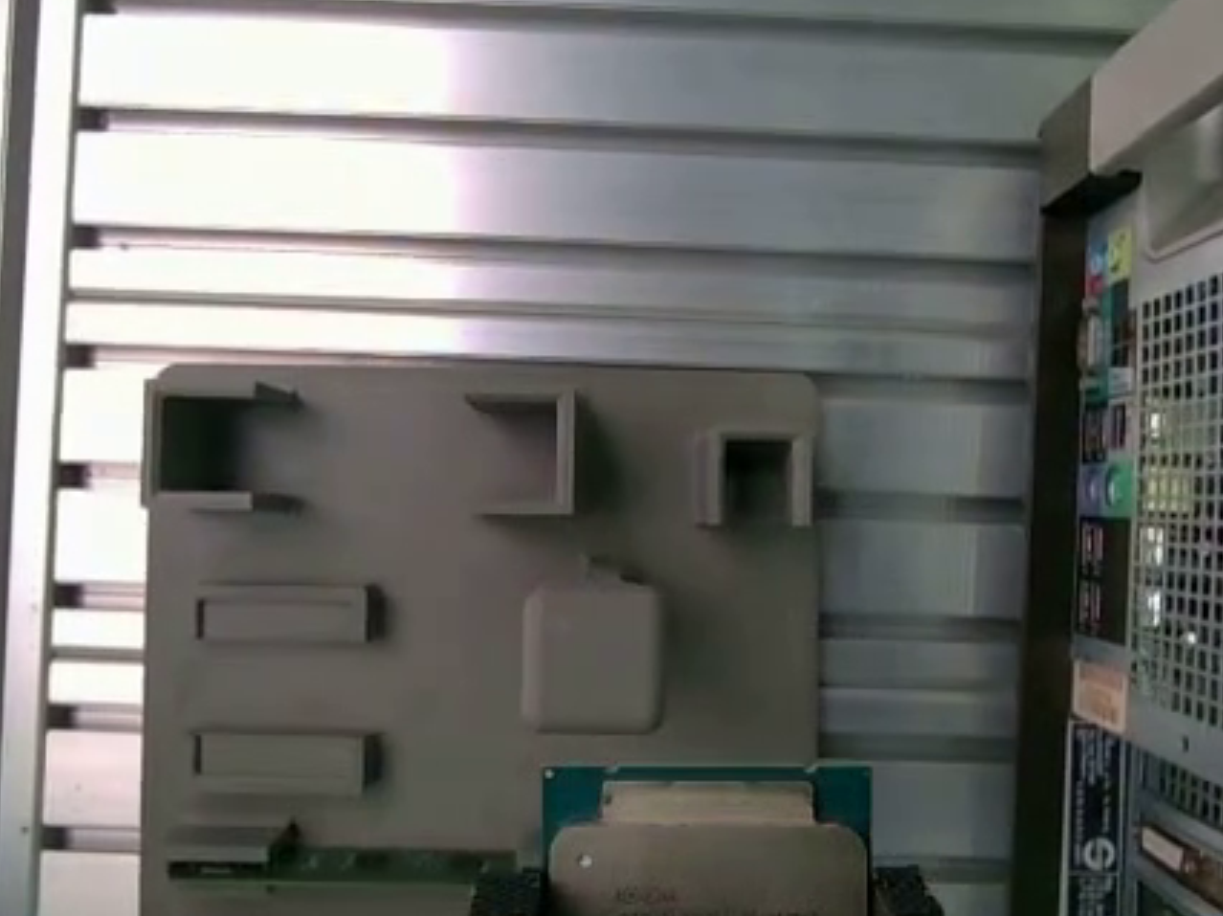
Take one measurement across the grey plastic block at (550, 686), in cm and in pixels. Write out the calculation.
True span: about 21.7 cm
Edge pixels: (147, 686), (816, 686)
Span in pixels = 816 - 147 = 669 px
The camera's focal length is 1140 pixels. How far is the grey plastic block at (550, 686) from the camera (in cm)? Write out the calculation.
Distance = focal length * true span / span in pixels = 1140 * 21.7 / 669 = 37.0 cm
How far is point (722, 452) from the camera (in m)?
0.341
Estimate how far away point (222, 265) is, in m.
0.380
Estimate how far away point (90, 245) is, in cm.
38.1
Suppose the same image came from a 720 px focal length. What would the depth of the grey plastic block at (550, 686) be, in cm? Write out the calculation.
Distance = focal length * true span / span in pixels = 720 * 21.7 / 669 = 23.4 cm
